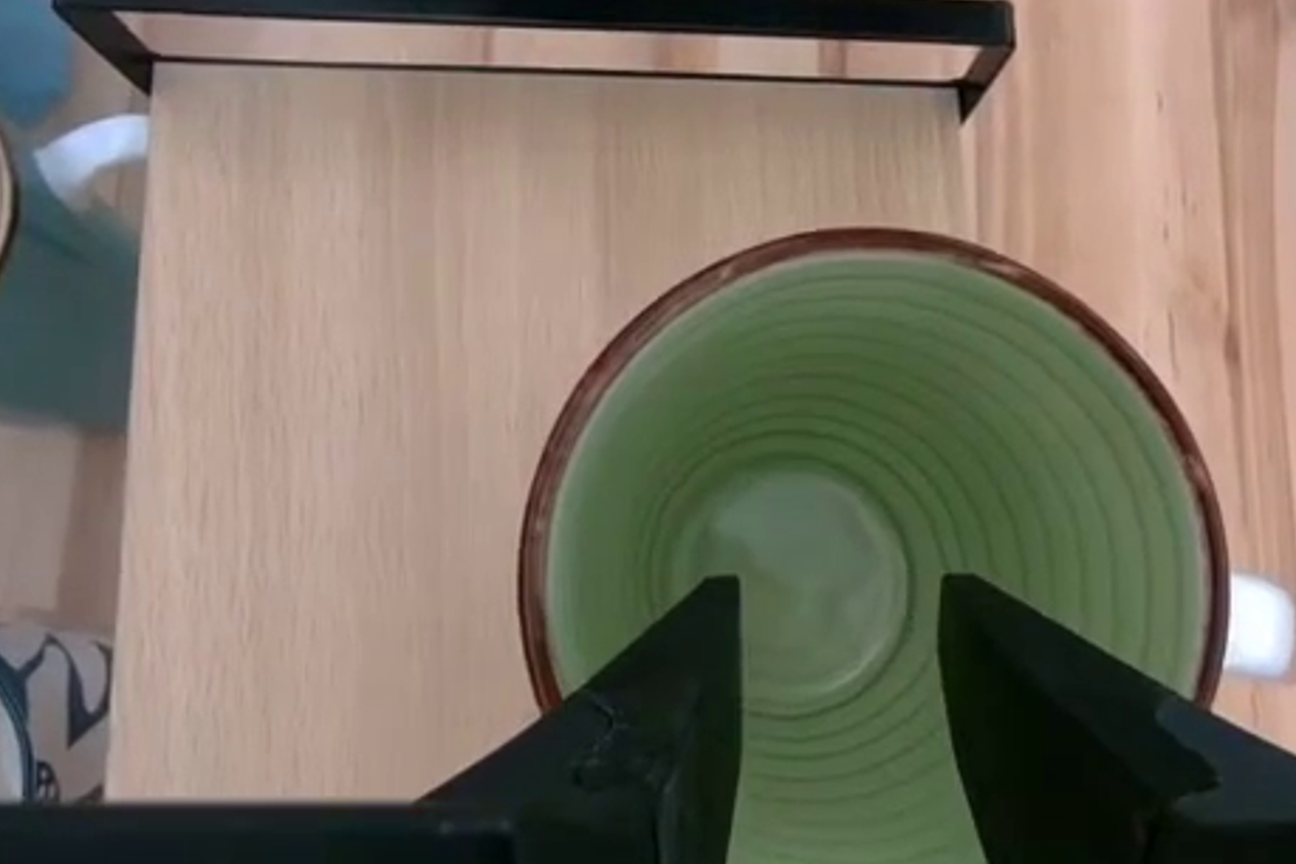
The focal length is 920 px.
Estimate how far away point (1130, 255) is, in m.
0.40
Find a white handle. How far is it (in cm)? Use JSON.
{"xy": [1263, 611], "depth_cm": 38.2}
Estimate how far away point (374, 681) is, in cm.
20.0
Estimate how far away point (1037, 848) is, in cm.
7.8
